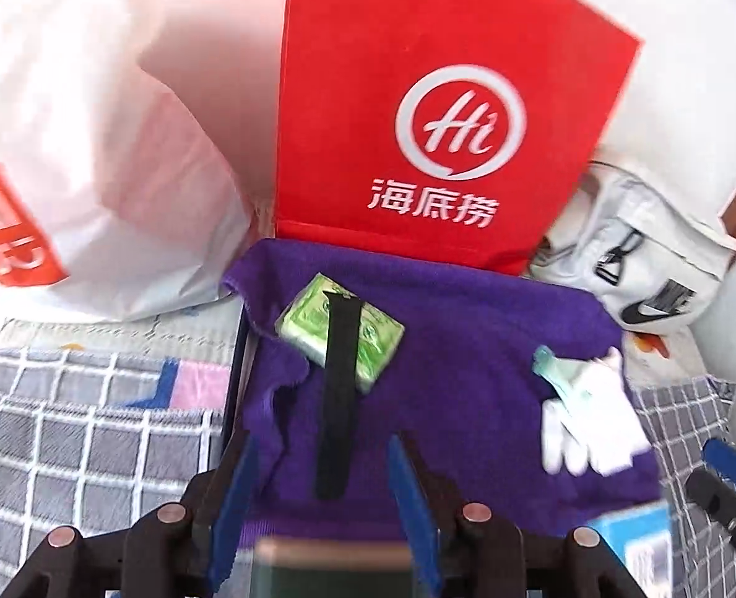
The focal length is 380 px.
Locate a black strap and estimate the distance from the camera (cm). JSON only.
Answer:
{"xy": [338, 404], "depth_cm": 23.2}

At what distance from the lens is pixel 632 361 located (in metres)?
0.36

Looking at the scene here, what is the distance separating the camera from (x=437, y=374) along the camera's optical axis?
0.28 m

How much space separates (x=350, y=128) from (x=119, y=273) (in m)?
0.17

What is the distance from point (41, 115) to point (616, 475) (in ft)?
1.40

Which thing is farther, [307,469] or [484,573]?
[307,469]

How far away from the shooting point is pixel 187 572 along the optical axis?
54 mm

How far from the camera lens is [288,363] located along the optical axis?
24.5 centimetres

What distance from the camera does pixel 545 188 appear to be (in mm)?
263

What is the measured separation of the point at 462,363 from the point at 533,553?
0.23 meters

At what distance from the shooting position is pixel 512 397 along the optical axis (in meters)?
0.28

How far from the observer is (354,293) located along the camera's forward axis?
11.77 inches

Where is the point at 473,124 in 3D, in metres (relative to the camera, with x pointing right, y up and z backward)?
(0.070, 0.113, -0.221)

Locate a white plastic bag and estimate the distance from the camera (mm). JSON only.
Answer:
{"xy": [69, 119], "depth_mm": 110}

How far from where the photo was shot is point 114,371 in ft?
0.73

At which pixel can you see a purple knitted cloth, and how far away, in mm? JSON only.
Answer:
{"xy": [465, 361], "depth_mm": 295}

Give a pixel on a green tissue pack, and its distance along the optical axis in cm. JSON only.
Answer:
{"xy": [380, 335], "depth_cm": 26.1}

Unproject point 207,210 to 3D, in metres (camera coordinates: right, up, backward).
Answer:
(-0.104, 0.061, -0.231)

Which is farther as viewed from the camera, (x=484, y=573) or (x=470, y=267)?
(x=470, y=267)

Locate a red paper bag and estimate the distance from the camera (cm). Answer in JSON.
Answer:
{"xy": [428, 101], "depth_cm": 20.9}

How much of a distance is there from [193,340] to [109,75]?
7.62 inches
